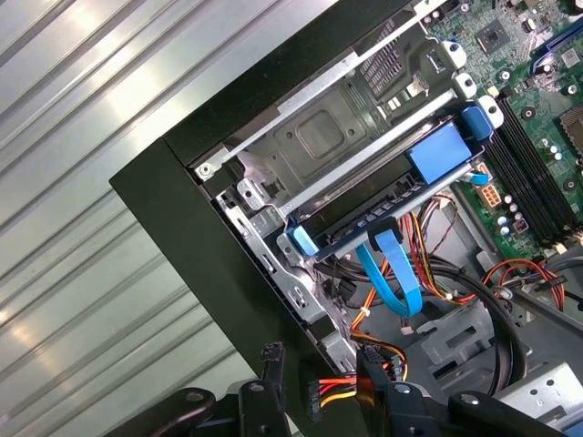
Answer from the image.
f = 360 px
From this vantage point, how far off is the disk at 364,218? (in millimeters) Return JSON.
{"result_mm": 199}

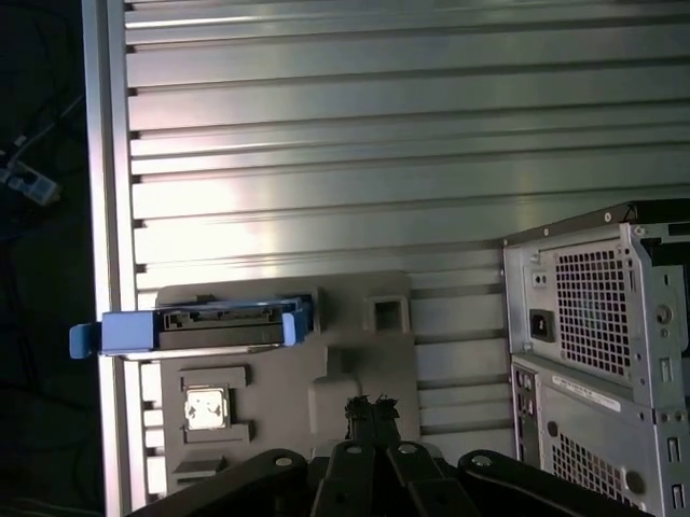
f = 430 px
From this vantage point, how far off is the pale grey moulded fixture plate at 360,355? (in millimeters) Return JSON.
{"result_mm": 365}

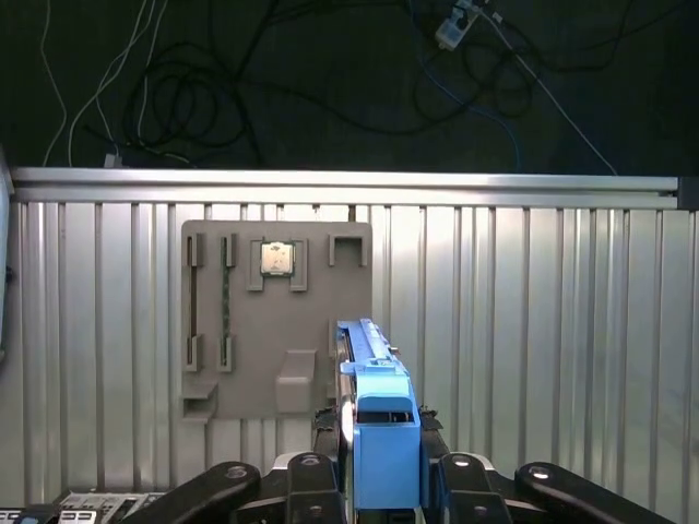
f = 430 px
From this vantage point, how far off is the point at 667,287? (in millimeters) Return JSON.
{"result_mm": 498}

